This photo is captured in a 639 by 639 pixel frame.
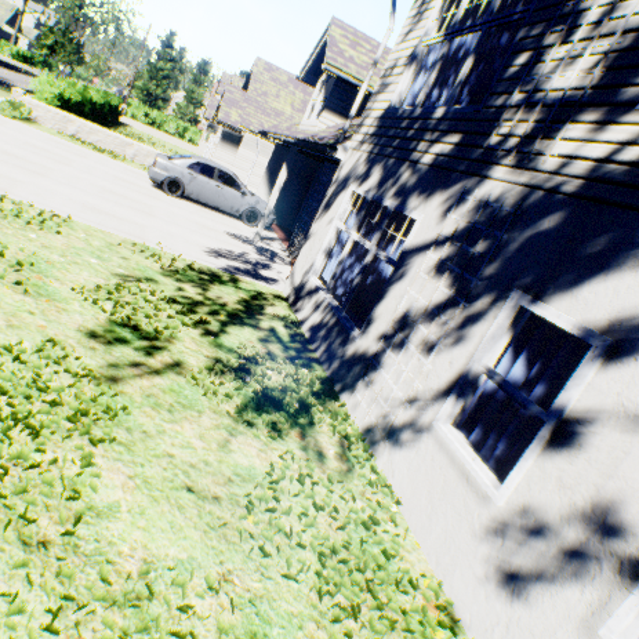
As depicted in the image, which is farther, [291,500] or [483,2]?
[483,2]

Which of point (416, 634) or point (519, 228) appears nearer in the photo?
point (416, 634)

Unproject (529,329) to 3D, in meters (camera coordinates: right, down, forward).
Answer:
(2.01, 0.07, 4.59)

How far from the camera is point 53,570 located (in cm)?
271

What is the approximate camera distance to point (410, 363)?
5458 millimetres

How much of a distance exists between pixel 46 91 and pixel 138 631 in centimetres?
2150

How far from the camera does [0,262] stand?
558cm

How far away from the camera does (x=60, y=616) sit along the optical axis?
2.53m

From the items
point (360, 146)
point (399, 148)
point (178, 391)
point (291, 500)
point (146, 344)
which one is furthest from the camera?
point (360, 146)

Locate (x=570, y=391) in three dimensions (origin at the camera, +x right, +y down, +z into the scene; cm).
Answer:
(189, 52, 367)

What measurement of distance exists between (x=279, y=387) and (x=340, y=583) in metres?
2.78

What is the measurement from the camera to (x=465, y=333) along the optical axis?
4855 millimetres

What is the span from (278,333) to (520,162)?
463cm

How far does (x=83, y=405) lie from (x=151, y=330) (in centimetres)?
195

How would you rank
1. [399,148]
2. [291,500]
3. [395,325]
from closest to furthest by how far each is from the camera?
1. [291,500]
2. [395,325]
3. [399,148]

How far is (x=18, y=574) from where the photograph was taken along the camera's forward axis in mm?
2594

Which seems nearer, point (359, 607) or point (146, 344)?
point (359, 607)

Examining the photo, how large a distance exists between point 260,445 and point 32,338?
2.72m

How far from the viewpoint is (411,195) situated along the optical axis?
21.4 ft

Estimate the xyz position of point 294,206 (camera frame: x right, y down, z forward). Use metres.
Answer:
(-1.16, -5.15, 19.50)

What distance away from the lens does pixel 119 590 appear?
9.27 ft

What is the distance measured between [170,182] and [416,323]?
12122mm

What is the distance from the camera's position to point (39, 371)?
13.2ft
